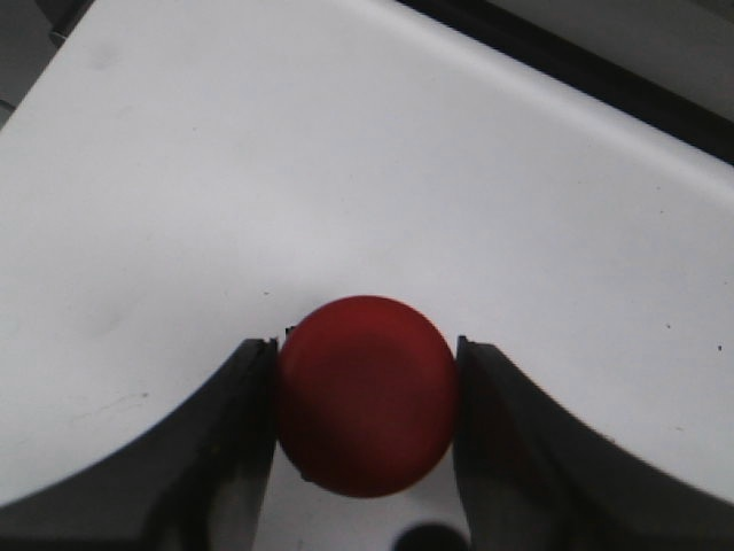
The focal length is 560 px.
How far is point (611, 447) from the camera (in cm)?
8.2
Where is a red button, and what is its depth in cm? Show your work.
Location: (368, 381)
Endpoints: (367, 296), (367, 496)
Size in the image = 496 - 296 = 200 px
Actual size ≈ 3.9 cm
Distance = focal length × actual size / size in the image = 560 × 3.9 / 200 = 10.9 cm
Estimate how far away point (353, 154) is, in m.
0.21
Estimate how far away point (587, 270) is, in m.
0.20
